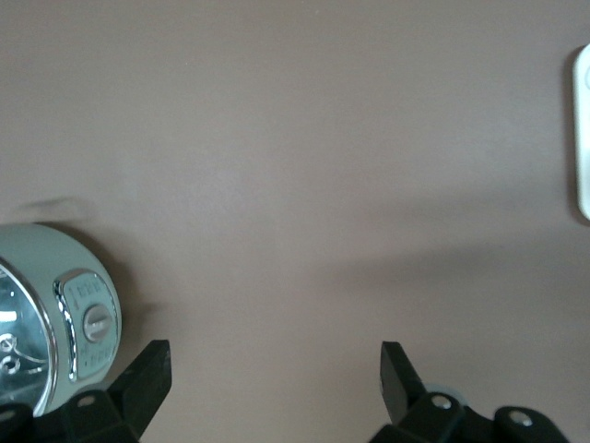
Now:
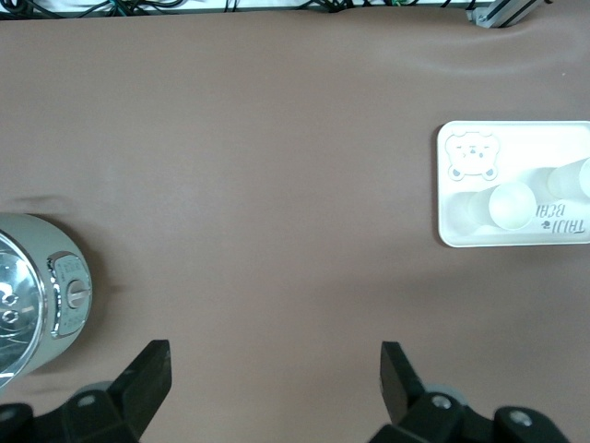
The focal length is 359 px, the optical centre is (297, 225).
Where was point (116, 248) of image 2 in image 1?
[145, 257]
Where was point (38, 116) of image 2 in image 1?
[37, 100]
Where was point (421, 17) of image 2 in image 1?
out of view
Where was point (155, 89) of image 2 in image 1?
[173, 47]
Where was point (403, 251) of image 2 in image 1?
[525, 237]
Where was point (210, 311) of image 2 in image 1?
[267, 330]
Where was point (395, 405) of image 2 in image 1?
on the gripper
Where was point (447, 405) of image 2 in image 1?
on the gripper
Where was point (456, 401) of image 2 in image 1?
on the gripper
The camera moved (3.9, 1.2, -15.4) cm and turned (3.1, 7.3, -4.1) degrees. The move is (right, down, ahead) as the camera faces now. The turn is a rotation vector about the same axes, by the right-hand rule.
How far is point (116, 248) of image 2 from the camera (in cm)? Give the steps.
In image 1: (145, 257)
Lens distortion: small
Without the rotation = (145, 257) rotated by (-3.1, -7.3, 4.1) degrees = (84, 266)
Disparity in x = 84 − 116 = -32 px
Pixels from centre = 84 − 297 = -213 px
Depth = (focal length × move right − pixels from centre × move ahead) / disparity = (359 × 3.9 − (-213) × (-15.4)) / (-32) = (1400.1 − 3280.2) / (-32) = -1880.1 / (-32) = 58.8 cm
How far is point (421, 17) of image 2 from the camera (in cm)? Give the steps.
In image 1: out of view, so can't triangulate
Depth ≈ 62.9 cm
